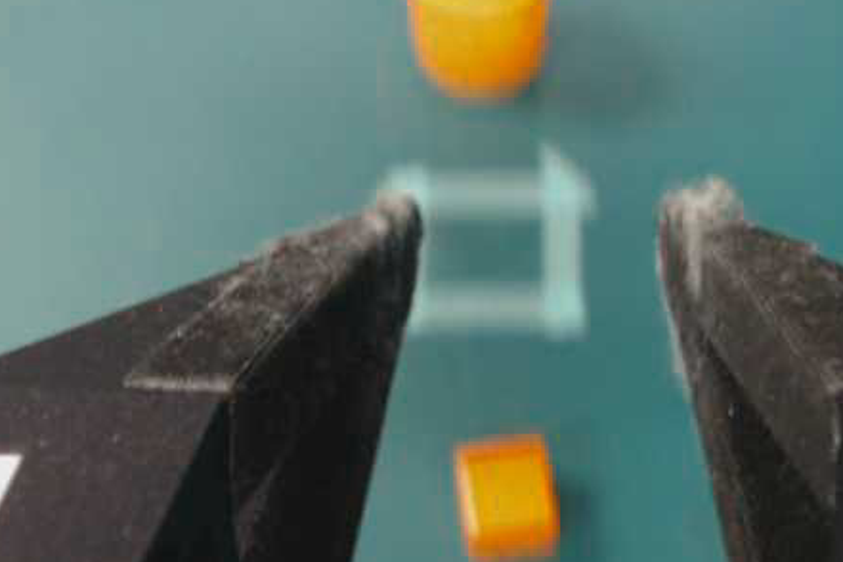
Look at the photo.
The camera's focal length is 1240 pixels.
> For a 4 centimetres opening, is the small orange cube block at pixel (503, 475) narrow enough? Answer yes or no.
yes
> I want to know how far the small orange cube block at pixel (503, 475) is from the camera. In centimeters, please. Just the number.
35.4
